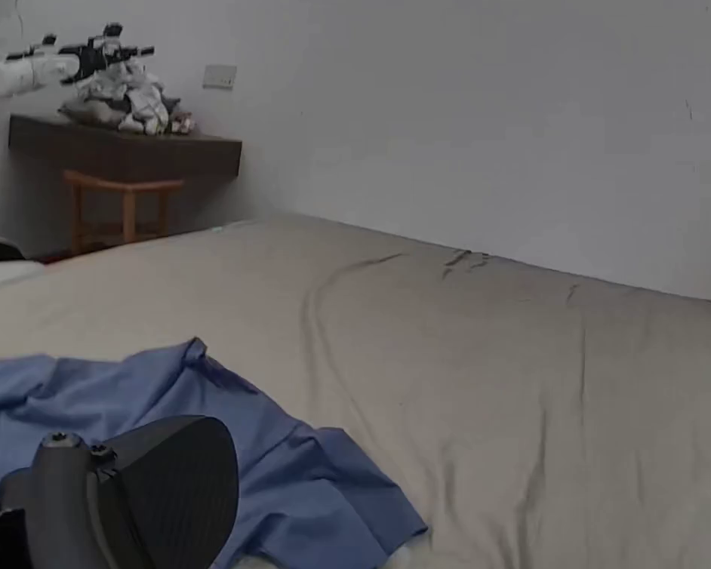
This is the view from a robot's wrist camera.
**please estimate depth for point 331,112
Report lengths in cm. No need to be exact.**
147

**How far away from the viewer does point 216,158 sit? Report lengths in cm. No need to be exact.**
155

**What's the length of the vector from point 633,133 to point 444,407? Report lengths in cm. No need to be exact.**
112

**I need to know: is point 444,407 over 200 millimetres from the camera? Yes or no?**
Yes

